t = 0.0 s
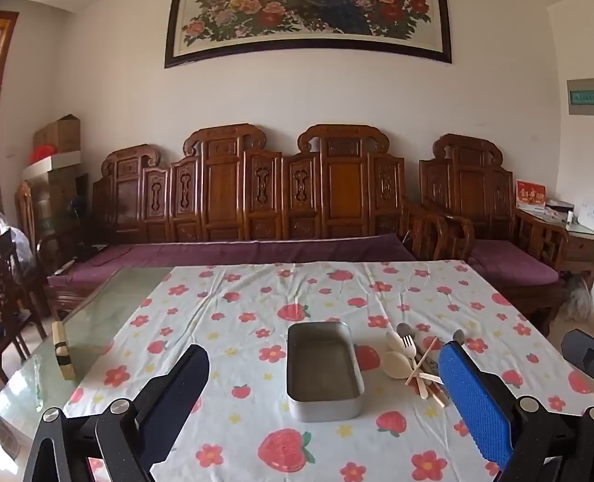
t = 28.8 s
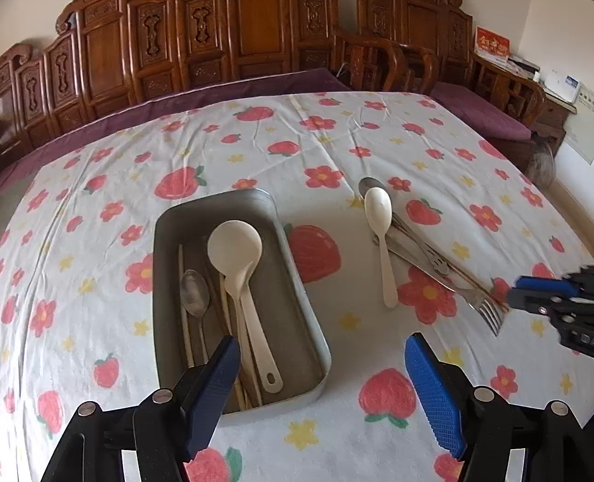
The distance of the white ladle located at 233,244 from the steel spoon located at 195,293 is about 6.2 centimeters.
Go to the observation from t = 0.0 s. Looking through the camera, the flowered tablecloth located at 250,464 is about 30.6 centimeters away.
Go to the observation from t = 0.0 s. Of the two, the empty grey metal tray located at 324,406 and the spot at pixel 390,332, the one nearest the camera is the empty grey metal tray located at 324,406.
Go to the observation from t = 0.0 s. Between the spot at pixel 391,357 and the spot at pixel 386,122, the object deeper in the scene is the spot at pixel 386,122.
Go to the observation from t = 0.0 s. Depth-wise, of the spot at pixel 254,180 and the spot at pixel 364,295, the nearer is the spot at pixel 364,295.
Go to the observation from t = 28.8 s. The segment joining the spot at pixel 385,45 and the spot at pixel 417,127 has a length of 39.0 centimeters.
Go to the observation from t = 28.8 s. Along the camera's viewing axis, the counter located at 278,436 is 18.0 centimeters out.
